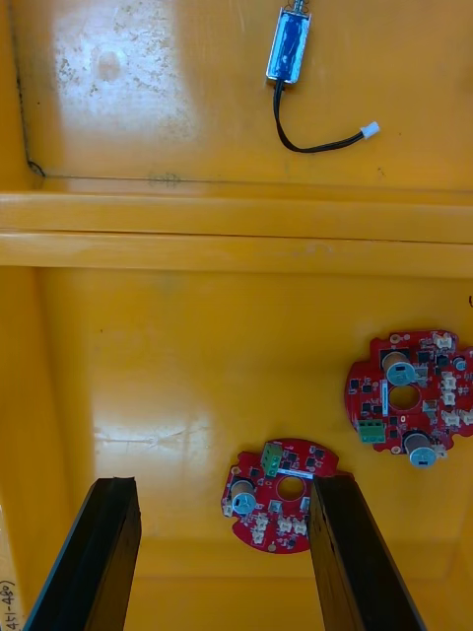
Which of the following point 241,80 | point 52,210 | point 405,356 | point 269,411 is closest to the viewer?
point 52,210

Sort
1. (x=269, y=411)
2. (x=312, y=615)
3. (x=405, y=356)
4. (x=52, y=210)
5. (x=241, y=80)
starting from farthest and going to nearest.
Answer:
(x=312, y=615) → (x=269, y=411) → (x=405, y=356) → (x=241, y=80) → (x=52, y=210)

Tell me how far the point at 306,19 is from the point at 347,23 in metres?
0.03

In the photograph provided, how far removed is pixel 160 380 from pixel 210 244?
126 millimetres

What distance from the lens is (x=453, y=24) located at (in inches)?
7.53

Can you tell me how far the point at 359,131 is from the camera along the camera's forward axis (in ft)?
0.68

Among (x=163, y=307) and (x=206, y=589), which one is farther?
(x=206, y=589)

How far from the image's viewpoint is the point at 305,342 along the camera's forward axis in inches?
9.73

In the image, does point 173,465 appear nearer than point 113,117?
No

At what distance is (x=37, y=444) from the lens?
242mm

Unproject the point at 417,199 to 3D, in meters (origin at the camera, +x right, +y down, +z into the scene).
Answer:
(0.102, -0.057, 0.207)

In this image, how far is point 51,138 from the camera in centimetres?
20.8

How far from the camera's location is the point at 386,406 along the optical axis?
25.5 centimetres

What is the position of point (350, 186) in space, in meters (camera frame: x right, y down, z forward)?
(0.069, -0.067, 0.216)

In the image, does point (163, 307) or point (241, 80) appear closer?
point (241, 80)

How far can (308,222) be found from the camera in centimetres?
15.8

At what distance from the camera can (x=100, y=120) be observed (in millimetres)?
205

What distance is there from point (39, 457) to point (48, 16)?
24.8 centimetres

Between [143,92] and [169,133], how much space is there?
0.079ft

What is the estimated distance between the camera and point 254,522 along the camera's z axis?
0.28 meters

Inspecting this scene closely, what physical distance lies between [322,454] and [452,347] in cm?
11.2

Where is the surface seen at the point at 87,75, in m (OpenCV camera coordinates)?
(-0.073, -0.119, 0.198)

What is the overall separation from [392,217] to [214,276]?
0.11 metres
